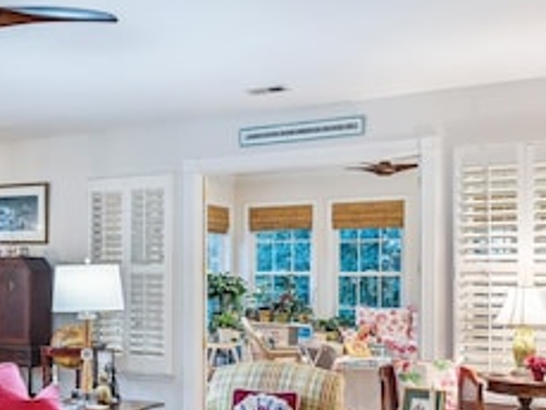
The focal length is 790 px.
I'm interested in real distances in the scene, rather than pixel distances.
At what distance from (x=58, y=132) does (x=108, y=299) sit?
1.59 m

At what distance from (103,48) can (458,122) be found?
2530mm

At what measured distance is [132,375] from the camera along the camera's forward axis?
6.44m

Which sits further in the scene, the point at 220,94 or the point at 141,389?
the point at 141,389

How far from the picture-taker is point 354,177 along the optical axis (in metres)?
9.42

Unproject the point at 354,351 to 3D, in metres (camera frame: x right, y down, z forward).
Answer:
(0.68, 1.32, 7.38)

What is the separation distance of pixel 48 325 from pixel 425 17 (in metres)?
4.06

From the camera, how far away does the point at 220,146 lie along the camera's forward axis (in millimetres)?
6251

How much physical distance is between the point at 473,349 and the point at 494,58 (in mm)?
1823

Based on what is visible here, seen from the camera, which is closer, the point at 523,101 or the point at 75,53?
the point at 75,53

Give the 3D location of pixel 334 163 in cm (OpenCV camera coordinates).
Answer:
(41, -29, 606)

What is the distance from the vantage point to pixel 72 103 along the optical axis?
18.2 feet

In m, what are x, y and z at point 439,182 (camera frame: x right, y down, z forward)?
(1.04, -0.14, 5.62)

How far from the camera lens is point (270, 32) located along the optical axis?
4.12 m

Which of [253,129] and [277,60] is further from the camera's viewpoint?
[253,129]

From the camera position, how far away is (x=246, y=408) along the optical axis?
390cm

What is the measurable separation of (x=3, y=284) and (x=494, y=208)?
12.4 feet

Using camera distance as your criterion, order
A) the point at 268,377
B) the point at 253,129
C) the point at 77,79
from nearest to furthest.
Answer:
the point at 268,377 → the point at 77,79 → the point at 253,129

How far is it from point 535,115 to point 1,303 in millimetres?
4209

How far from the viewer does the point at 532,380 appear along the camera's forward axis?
5048 millimetres

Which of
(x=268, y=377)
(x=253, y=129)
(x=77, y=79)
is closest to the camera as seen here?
(x=268, y=377)

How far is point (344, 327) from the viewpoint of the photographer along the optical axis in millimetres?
8945

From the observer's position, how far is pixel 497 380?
500cm
